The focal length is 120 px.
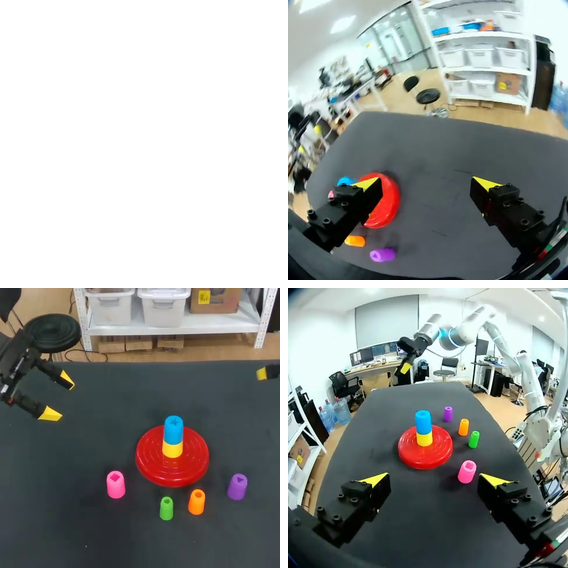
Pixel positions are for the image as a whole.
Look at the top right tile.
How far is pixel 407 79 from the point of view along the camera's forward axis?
1.376 metres

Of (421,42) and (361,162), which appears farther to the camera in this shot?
(421,42)

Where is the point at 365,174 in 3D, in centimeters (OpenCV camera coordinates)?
(-22.3, 12.5, 38.8)

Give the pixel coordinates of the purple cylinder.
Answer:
[383,254]

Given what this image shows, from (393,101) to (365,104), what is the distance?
1.078m

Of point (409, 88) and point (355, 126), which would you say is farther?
point (409, 88)

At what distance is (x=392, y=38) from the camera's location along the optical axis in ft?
9.169

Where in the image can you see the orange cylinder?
[356,240]

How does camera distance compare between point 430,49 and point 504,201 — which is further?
point 430,49

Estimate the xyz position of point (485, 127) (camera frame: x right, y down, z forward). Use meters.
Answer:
(0.183, -0.039, 0.363)

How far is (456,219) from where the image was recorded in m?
0.223

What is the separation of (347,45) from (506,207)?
16.993 ft

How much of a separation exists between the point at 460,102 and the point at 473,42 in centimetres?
89.8

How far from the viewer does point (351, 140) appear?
0.584 m

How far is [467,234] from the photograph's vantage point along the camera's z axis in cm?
19.3

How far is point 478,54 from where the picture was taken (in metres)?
0.947

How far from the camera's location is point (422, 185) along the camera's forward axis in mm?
306

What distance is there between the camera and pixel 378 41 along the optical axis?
9.593 ft

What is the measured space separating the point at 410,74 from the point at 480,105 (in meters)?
2.901
